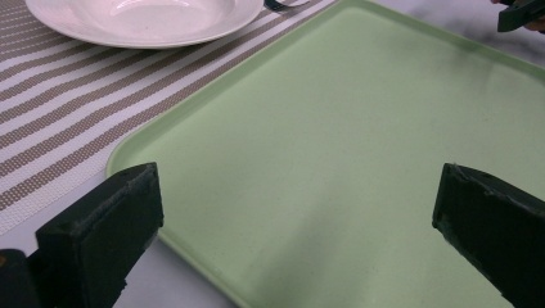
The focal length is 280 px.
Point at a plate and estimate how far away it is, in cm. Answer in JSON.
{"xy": [140, 19], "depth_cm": 28.5}
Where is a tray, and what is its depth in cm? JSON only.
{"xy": [359, 128], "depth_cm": 23.0}
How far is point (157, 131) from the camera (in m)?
0.197
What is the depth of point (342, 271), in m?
0.157
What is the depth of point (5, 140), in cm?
18.5
